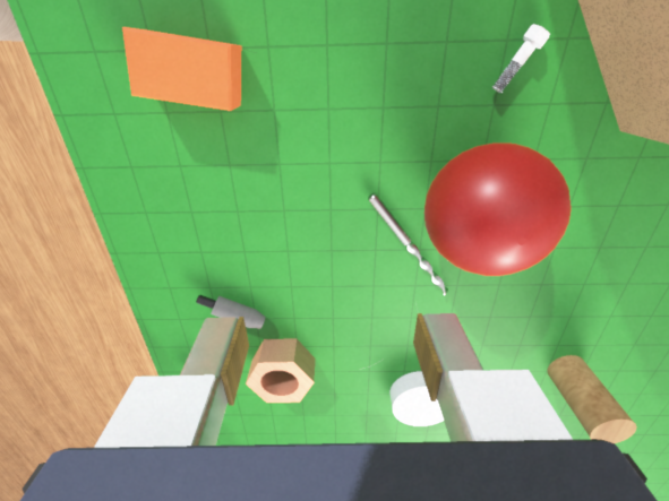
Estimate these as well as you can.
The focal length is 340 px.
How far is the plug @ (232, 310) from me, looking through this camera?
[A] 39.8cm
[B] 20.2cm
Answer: B
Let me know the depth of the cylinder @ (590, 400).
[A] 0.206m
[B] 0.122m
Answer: A
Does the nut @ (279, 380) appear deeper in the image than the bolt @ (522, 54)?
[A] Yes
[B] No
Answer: A
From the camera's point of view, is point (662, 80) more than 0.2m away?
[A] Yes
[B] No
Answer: B
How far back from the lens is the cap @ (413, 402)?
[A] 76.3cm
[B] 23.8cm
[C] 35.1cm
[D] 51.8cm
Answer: B
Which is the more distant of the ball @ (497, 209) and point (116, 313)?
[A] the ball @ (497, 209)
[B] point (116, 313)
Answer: B
